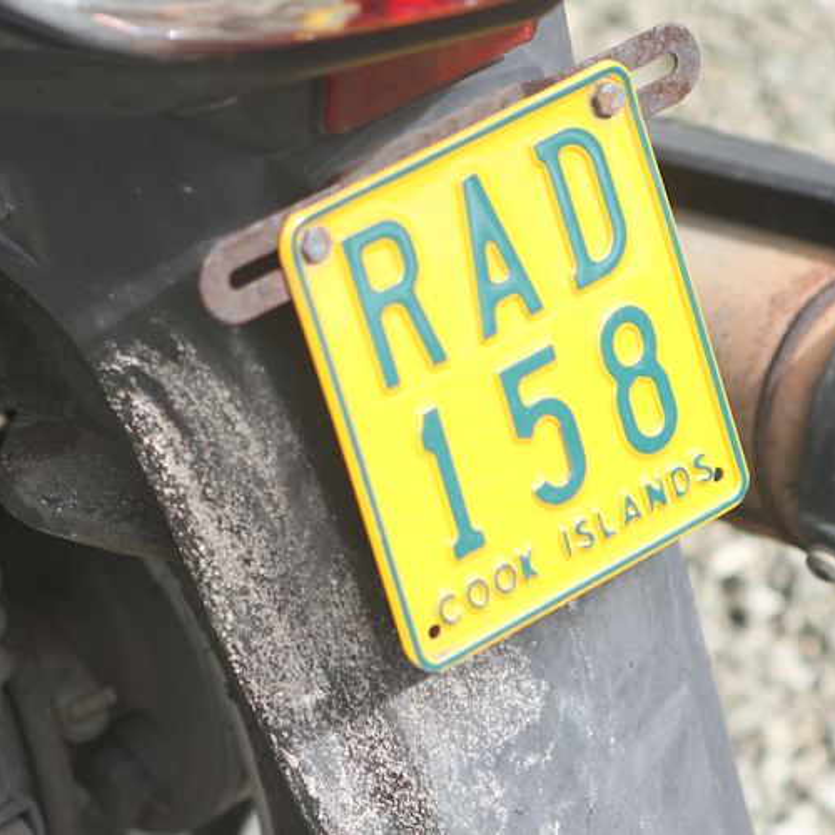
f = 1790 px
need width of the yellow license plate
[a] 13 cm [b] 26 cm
a
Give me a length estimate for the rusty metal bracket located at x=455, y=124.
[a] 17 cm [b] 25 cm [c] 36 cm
a
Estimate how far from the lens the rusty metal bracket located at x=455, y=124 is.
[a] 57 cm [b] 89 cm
a
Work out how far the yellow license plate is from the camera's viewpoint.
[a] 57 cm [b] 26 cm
a
